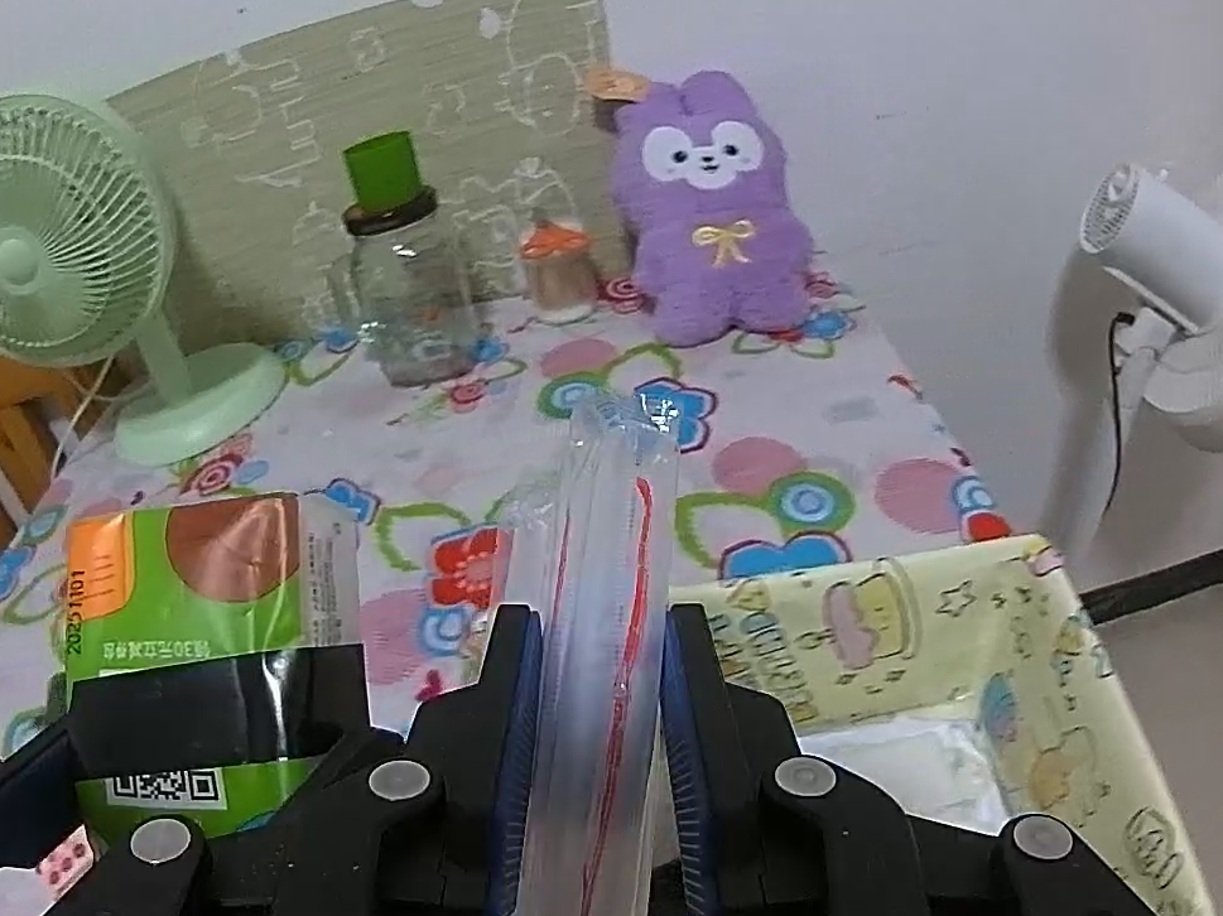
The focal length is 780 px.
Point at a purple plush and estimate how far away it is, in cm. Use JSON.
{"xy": [698, 176], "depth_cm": 54.3}
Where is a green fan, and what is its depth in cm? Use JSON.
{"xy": [46, 221], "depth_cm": 40.2}
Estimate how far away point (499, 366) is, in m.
0.588
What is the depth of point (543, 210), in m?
0.662
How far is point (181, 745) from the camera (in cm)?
10.4
